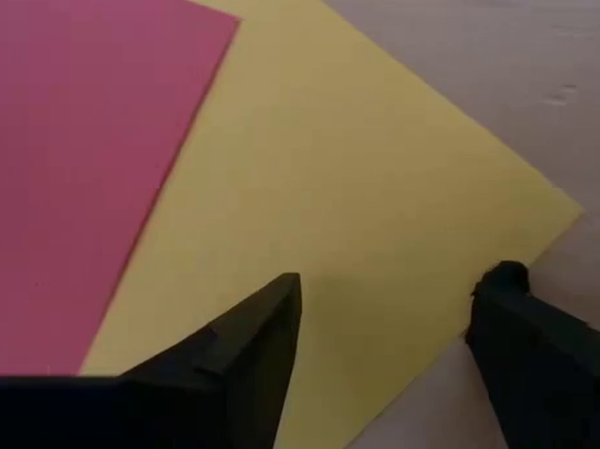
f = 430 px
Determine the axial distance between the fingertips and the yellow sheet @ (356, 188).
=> 0.012 meters
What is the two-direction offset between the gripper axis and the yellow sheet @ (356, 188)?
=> left by 0.007 meters, up by 0.023 meters
